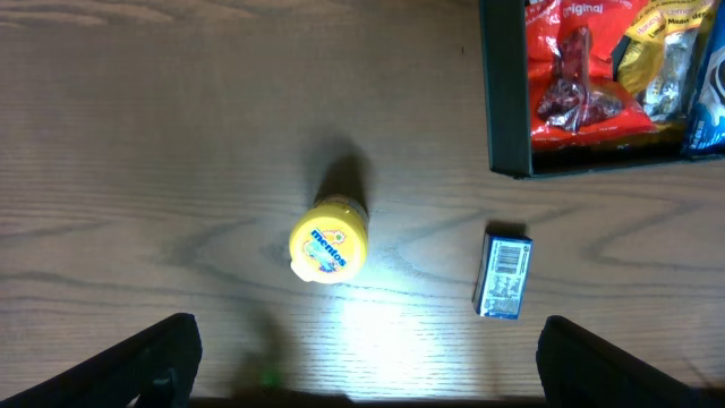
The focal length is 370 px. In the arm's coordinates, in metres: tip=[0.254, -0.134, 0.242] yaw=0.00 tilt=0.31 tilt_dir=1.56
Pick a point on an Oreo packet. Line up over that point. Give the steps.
Oreo packet: pixel (706, 122)
Where the gripper would land: (363, 205)
Error right in the picture: about 0.263 m
Error up in the picture: about 0.071 m
Picture right, in the arm's axes = (cos(yaw), sin(yaw)) = (cos(0.00), sin(0.00)) = (1.000, 0.000)
Picture up, in the arm's axes = (-sin(yaw), cos(yaw)) = (0.000, 1.000)
Move = error right * picture right + error up * picture up = 0.263 * (1.000, 0.000) + 0.071 * (0.000, 1.000) = (0.263, 0.071) m
Target = tip + move = (0.254, -0.134) + (0.263, 0.071) = (0.517, -0.063) m
Distance to move = sqrt(0.263^2 + 0.071^2) = 0.272 m
Lined up already (within 0.02 m)? 0.272 >= 0.02, so no
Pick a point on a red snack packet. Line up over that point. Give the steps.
Red snack packet: pixel (587, 112)
Where the gripper would land: (363, 205)
Error right in the picture: about 0.170 m
Error up in the picture: about 0.077 m
Picture right, in the arm's axes = (cos(yaw), sin(yaw)) = (cos(0.00), sin(0.00)) = (1.000, 0.000)
Picture up, in the arm's axes = (-sin(yaw), cos(yaw)) = (0.000, 1.000)
Move = error right * picture right + error up * picture up = 0.170 * (1.000, 0.000) + 0.077 * (0.000, 1.000) = (0.170, 0.077) m
Target = tip + move = (0.254, -0.134) + (0.170, 0.077) = (0.424, -0.057) m
Distance to move = sqrt(0.170^2 + 0.077^2) = 0.187 m
Lined up already (within 0.02 m)? 0.187 >= 0.02, so no
